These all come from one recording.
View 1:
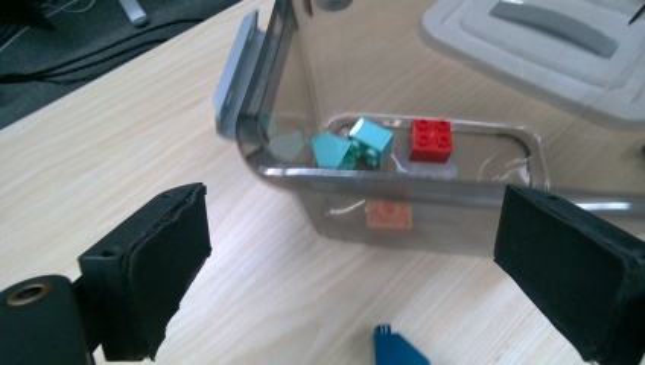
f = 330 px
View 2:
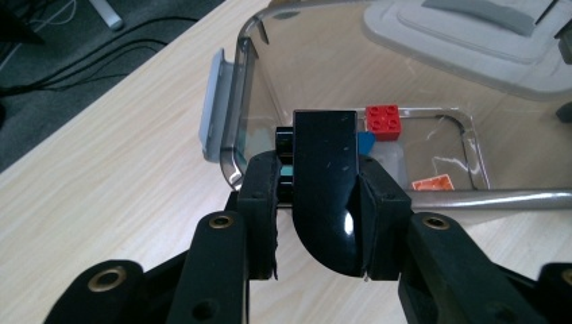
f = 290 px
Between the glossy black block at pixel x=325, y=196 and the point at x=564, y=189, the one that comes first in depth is the glossy black block at pixel x=325, y=196.
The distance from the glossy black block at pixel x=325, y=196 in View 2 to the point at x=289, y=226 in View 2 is two hundred four millimetres.
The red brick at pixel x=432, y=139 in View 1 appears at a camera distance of two hundred seventy-five millimetres.
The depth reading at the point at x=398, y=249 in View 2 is seventy-eight millimetres.
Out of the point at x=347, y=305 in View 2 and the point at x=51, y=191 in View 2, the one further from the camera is the point at x=51, y=191 in View 2.
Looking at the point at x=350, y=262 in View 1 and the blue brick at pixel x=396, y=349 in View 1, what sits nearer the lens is the blue brick at pixel x=396, y=349 in View 1.
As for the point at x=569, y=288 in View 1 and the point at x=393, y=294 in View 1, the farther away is the point at x=393, y=294 in View 1.
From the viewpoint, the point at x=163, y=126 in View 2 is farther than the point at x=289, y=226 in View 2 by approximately seventy-three millimetres.
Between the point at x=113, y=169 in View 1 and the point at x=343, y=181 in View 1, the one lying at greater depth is the point at x=113, y=169 in View 1.
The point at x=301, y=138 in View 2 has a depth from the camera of ninety-six millimetres.
